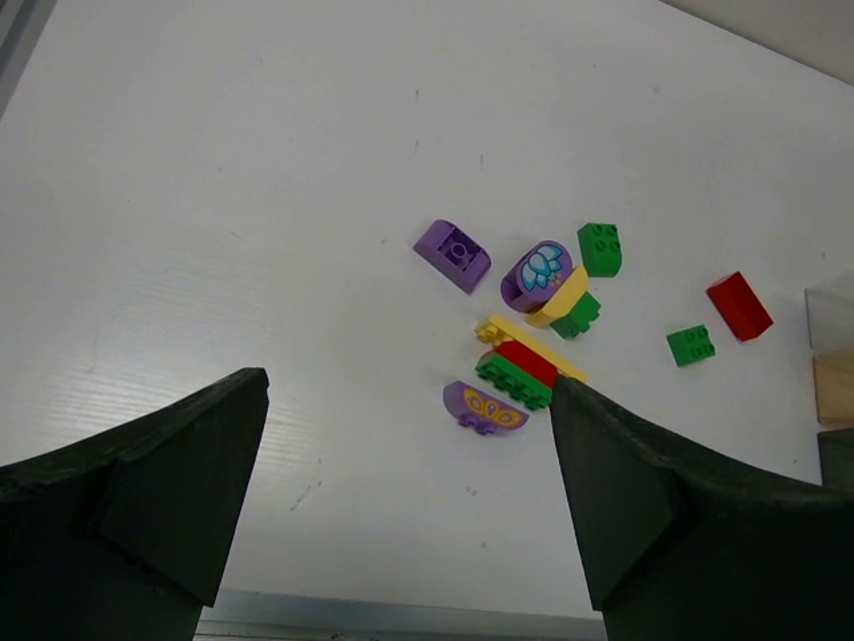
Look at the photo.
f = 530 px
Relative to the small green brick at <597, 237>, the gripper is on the left.
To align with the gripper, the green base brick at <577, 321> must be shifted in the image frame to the left.
